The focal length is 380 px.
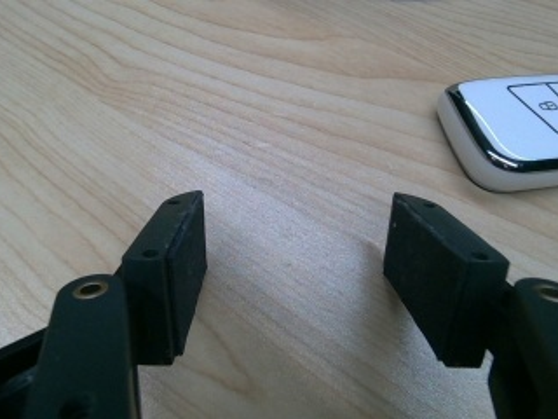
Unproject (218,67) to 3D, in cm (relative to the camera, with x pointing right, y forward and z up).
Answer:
(-2.4, 14.8, 5.6)

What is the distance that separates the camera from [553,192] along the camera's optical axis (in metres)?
0.124

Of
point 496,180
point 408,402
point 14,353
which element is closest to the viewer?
point 14,353

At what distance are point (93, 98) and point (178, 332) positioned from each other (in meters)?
0.106

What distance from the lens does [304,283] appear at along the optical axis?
0.106 m

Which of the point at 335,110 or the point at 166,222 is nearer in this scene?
the point at 166,222

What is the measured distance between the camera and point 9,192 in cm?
11.7

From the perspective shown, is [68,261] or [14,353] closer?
[14,353]

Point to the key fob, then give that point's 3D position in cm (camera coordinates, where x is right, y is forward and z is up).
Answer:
(548,126), at (8.1, 11.6, 2.5)

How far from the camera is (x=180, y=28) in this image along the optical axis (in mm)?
159

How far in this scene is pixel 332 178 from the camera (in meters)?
0.124

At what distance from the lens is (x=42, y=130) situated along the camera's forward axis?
130 millimetres

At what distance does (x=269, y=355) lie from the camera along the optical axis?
0.097m

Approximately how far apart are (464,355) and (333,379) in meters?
0.034

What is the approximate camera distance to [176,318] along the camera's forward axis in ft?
0.224

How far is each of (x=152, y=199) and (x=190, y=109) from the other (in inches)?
1.55

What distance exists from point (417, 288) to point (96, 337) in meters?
0.063

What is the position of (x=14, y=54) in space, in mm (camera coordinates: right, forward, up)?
(-107, 149, 63)
